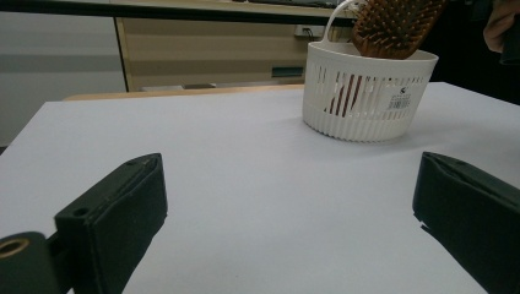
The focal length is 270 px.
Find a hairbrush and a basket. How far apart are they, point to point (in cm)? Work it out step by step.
Hairbrush: at (396, 21), depth ≈ 31.1 cm
Basket: at (363, 91), depth ≈ 29.1 cm
Difference in the image plane ≈ 9.9 cm
Depth difference = 31.1 - 29.1 = 2.0 cm
Total distance = sqrt(difference in the image plane^2 + depth difference^2) = sqrt(9.9^2 + 2.0^2) = 10.1 cm
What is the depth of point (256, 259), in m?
0.17
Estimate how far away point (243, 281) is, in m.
0.16
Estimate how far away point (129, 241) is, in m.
0.07
